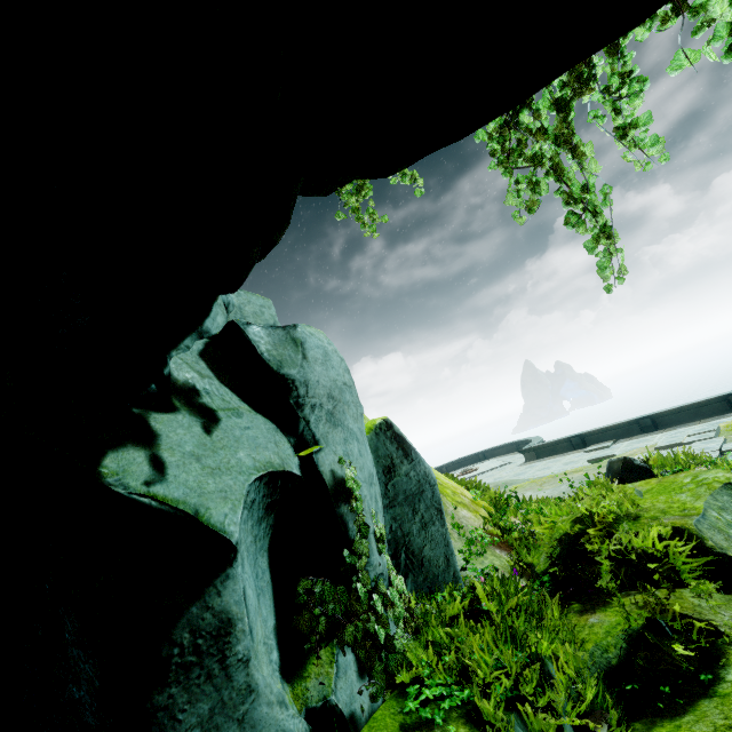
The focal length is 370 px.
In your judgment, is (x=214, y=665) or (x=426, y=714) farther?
(x=426, y=714)

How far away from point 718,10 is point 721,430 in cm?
1350

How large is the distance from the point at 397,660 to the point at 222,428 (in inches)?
115

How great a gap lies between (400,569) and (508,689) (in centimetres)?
201

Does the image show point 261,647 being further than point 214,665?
Yes

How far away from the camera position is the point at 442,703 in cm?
300

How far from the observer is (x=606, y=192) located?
4059mm

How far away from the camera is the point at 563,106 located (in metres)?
4.27

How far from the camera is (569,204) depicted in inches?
172

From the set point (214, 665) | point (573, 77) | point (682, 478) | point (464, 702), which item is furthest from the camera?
point (682, 478)

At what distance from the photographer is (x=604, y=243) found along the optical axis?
13.9ft

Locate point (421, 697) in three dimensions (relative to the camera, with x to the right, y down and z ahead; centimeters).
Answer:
(47, 280, 310)

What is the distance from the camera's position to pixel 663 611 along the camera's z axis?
375 centimetres

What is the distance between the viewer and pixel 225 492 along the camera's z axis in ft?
10.2

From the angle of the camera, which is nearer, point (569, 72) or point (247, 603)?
point (247, 603)

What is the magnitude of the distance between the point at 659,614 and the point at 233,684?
3.97m

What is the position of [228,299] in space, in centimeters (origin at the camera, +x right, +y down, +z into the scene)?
(-199, -97, 529)

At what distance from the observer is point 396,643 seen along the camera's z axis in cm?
384

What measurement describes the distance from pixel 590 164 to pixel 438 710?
5.69m

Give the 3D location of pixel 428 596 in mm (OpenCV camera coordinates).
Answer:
(838, 3097, 4918)

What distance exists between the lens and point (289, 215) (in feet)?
15.2

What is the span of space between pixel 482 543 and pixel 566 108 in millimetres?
6733

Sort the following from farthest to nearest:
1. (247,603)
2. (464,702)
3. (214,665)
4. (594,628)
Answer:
(594,628) → (464,702) → (247,603) → (214,665)
